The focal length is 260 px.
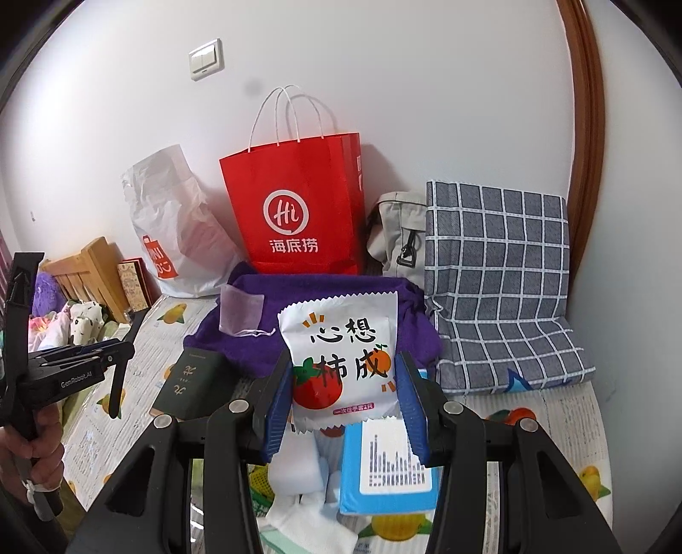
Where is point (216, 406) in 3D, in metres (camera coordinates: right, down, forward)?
(-0.169, 0.151, 0.286)

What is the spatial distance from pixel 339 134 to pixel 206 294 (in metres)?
0.420

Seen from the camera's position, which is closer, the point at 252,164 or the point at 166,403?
the point at 166,403

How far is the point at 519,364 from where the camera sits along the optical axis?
0.289 metres

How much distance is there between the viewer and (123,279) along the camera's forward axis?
736mm

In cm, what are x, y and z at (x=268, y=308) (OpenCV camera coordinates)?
(-14.4, 3.4, 46.6)

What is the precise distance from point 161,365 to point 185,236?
0.793 ft

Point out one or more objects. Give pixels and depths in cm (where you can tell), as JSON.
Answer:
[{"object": "fruit-print bed cover", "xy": [554, 418], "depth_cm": 23.6}, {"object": "white plastic bag", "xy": [170, 226], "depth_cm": 38.8}, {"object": "red paper bag", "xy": [298, 205], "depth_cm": 41.8}, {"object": "checked cushion", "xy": [498, 273], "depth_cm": 35.5}, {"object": "purple towel", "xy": [298, 294]}, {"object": "dark green box", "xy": [192, 384], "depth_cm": 27.4}]

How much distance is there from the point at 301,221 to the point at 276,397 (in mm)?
392

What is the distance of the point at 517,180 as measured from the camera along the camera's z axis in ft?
1.404

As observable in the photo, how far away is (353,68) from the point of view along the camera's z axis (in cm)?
35.7

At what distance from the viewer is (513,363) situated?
11.52 inches

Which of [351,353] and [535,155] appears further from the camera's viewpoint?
[535,155]

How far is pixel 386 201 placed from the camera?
419 mm

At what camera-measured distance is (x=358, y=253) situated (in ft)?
1.558

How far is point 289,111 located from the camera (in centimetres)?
42.3

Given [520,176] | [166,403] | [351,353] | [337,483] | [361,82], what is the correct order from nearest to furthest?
1. [351,353]
2. [337,483]
3. [166,403]
4. [361,82]
5. [520,176]

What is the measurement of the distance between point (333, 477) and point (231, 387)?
0.612ft
